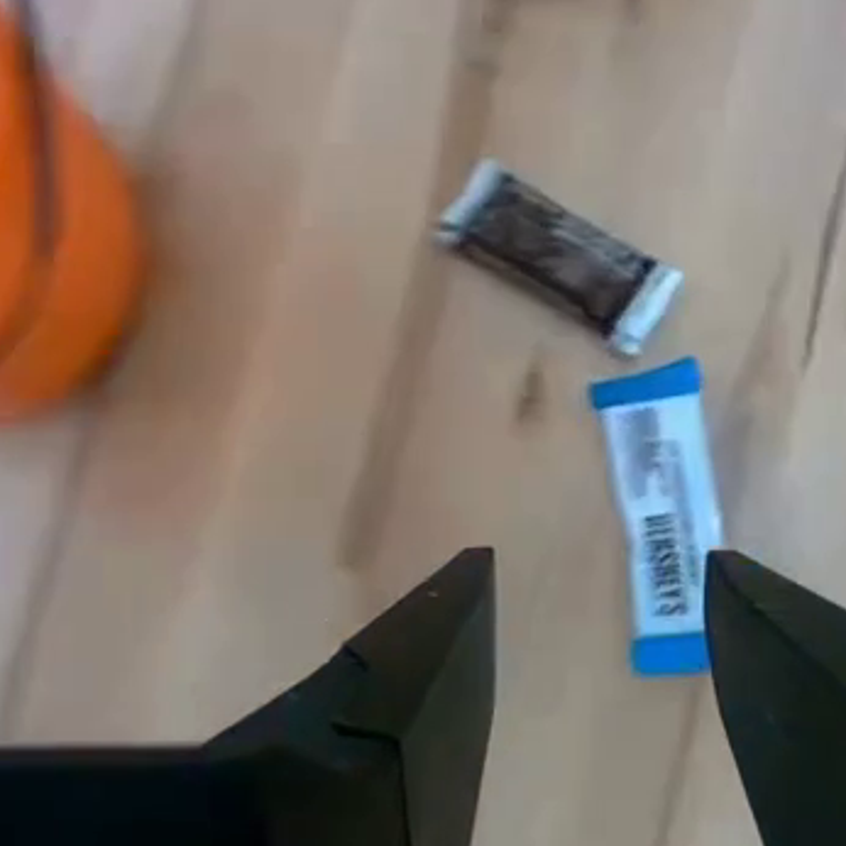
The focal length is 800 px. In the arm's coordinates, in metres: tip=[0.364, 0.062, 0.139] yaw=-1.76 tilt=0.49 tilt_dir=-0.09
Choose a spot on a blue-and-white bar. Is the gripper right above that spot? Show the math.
Blue-and-white bar: at (658, 514)
Spot straight below the gripper: (587, 570)
Gap right in the image ≈ 0.021 m
Gap up in the image ≈ 0.016 m
Image right, in the arm's axes = (cos(yaw), sin(yaw)) = (cos(-1.76), sin(-1.76)) = (-0.188, -0.982)
Image up, in the arm's axes = (-sin(yaw), cos(yaw)) = (0.982, -0.188)
Move = gap right × image right + gap up × image up = 0.021 × (-0.188, -0.982) + 0.016 × (0.982, -0.188) = (0.012, -0.024) m
Goal = tip + move = (0.364, 0.062) + (0.012, -0.024) = (0.376, 0.038) m
Length of the move = √(0.012² + (-0.024)²) = 0.027 m
Lined up (within 0.02 m)? 0.027 ≥ 0.02, so no
